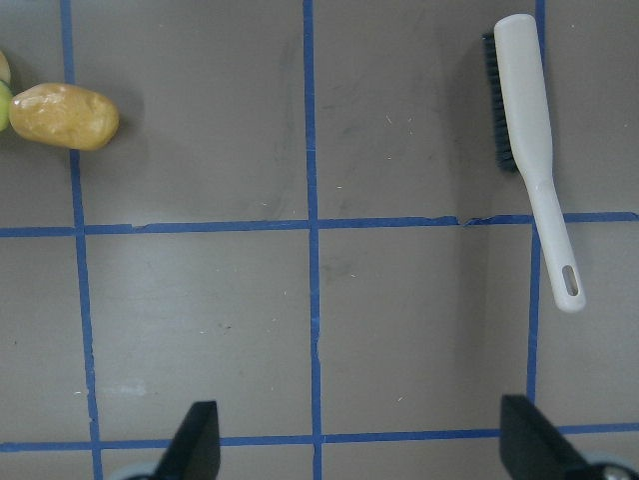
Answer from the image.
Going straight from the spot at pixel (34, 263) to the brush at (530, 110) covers 52 cm.
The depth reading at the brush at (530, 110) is 43 cm.
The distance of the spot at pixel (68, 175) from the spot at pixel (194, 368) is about 24 cm.
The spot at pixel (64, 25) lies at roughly 46 cm from the camera.
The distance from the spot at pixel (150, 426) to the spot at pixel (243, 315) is 16 cm.
